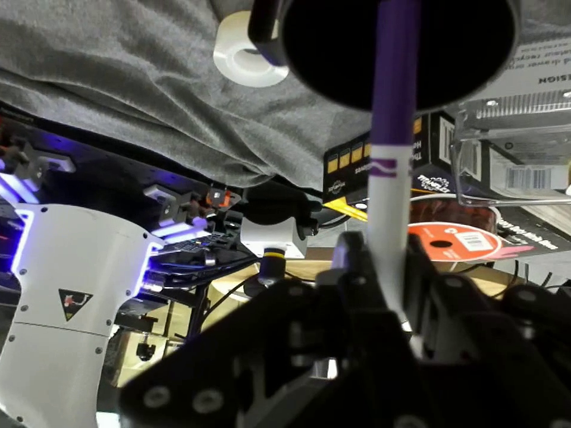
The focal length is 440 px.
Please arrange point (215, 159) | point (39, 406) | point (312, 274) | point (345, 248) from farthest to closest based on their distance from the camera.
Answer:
point (312, 274), point (39, 406), point (215, 159), point (345, 248)

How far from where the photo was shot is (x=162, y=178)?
21.33 inches

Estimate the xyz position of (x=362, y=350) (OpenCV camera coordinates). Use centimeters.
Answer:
(1.6, 2.8, 8.9)

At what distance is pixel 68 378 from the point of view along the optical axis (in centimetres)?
50.1

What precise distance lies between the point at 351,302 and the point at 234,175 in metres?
0.362

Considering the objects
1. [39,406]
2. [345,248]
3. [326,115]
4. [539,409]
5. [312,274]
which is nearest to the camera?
[539,409]

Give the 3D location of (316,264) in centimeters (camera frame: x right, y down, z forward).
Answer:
(6.0, 10.0, 85.0)

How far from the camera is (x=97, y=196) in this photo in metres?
0.589

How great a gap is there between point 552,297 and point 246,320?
8.3 cm

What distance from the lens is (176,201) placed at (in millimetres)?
569

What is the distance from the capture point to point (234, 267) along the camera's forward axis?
830 mm

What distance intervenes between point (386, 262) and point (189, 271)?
0.736 m

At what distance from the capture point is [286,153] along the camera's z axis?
0.448 meters

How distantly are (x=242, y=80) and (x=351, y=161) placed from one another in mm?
136

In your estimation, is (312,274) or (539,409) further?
(312,274)

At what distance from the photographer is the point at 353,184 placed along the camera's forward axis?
40.0 centimetres

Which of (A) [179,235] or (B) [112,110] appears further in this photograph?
(A) [179,235]

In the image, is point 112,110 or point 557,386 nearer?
point 557,386

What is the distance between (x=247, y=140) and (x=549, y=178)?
0.266 m

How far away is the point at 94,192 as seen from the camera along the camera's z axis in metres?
0.588

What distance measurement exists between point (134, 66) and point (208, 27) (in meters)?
0.077

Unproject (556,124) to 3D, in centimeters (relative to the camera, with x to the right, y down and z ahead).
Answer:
(22.3, -7.4, 35.0)

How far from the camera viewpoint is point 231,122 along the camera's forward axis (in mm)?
413
